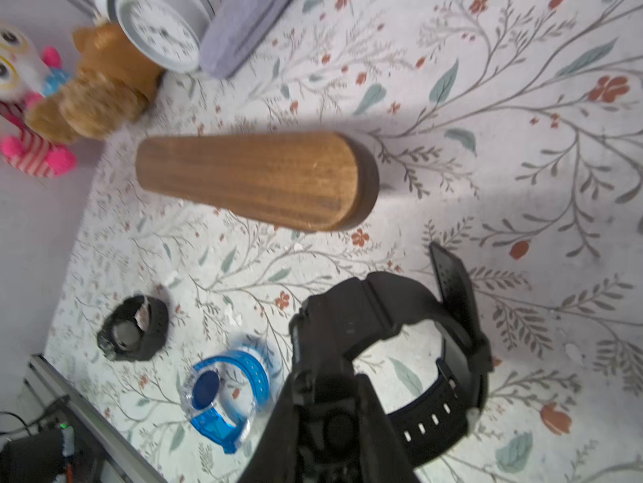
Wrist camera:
- Can you tell me which is farther away, the wooden stand near 254,180 or point 293,386?
= wooden stand near 254,180
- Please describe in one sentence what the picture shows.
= A gripper holds a black strapped item above a patterned surface on which a wooden block, a blue and clear ring-shaped item, a small dark object, a clock and plush toys are placed.
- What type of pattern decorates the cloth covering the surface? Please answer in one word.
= Floral
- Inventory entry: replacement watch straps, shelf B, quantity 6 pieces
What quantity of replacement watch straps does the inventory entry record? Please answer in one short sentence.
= The entry records 6 pieces.
- Camera-to-point 438,460 range? (Unit: centimeters) Digits only.
= 15.6
- what depth is point 461,90 at
(Unit: centimeters) Digits only.
= 18.8
- Determine the distance from the wooden stand near 254,180 to point 461,90. (Unit: centimeters) Digits only.
= 15.7
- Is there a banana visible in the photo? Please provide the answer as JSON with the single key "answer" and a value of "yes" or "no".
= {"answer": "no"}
